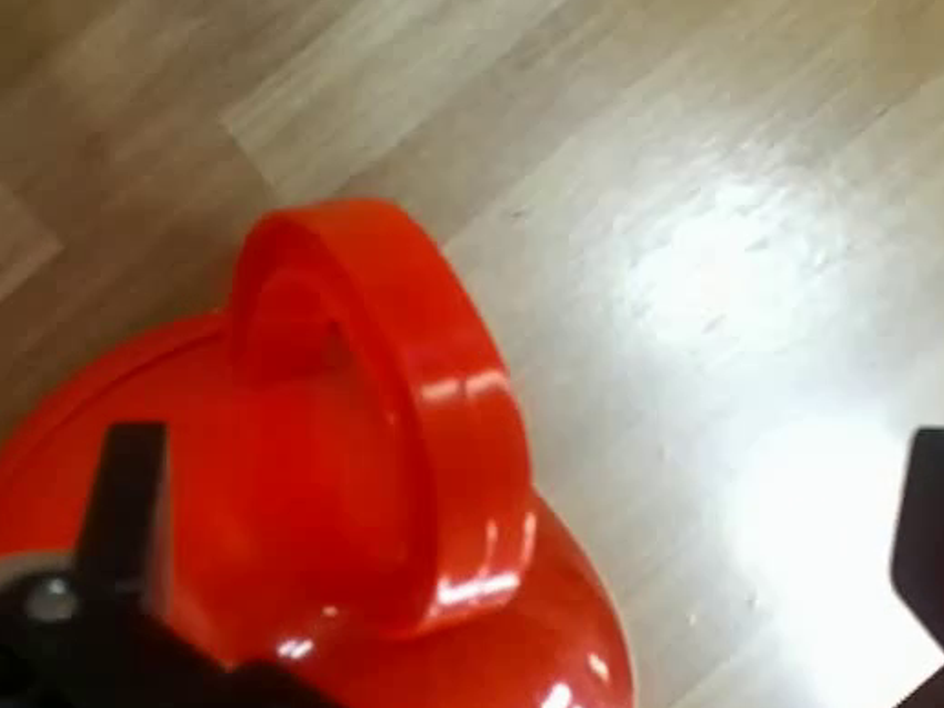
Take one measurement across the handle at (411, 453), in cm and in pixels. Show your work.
Real span ≈ 6.2 cm
Opposite edges: (289, 211), (490, 609)
Span in the image = sqrt((490 - 289)^2 + (609 - 211)^2) = 446 px
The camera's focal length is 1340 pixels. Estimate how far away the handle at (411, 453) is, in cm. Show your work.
Depth = focal length * real span / span in the image = 1340 * 6.2 / 446 = 18.6 cm
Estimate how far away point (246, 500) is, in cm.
20.4
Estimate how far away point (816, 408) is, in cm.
35.3
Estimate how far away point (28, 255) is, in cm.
23.4
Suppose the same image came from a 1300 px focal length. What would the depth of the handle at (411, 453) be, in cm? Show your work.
Depth = focal length * real span / span in the image = 1300 * 6.2 / 446 = 18.1 cm
